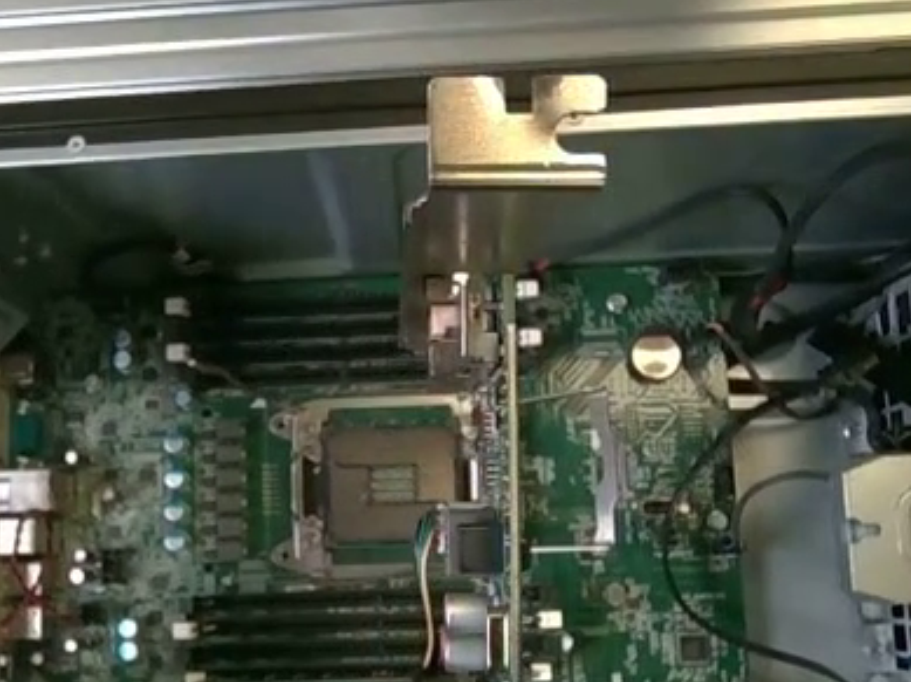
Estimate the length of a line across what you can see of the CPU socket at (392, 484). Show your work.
True span ≈ 7.6 cm
Opposite edges: (292, 486), (472, 483)
Apparent span = √((472 − 292)² + (486 − 483)²) = 180 px
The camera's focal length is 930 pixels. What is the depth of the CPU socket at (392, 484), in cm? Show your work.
Distance = focal length × true span ÷ apparent span = 930 × 7.6 ÷ 180 = 39.3 cm
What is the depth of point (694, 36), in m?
0.42
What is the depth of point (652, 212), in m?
0.33
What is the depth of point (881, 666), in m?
0.38
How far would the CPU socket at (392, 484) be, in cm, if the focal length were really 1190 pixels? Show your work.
Distance = focal length × true span ÷ apparent span = 1190 × 7.6 ÷ 180 = 50.2 cm
